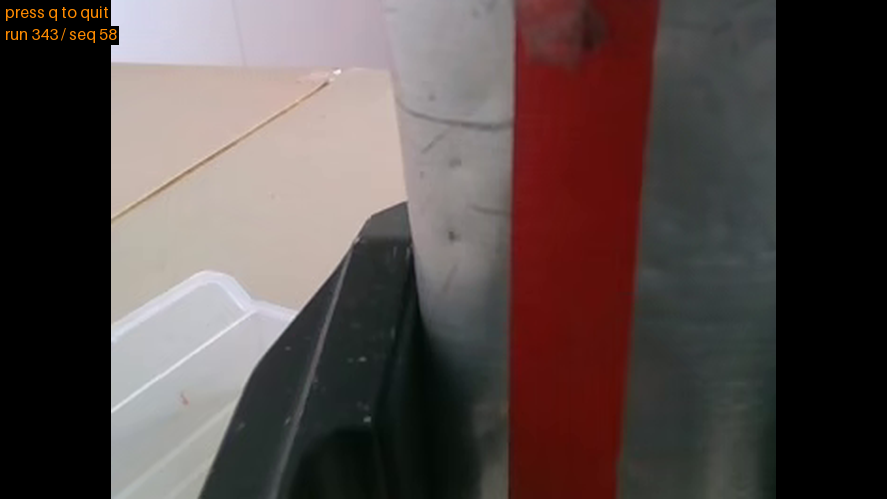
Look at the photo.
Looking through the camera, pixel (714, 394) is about 6.1 cm away.
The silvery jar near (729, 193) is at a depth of 5.4 cm.
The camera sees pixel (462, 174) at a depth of 6.0 cm.
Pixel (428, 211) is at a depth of 6.4 cm.
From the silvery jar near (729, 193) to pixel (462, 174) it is 2.1 cm.
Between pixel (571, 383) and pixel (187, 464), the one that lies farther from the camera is pixel (187, 464).
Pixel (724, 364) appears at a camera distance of 6.0 cm.
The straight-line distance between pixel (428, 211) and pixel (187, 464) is 20.6 cm.
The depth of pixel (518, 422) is 6.5 cm.
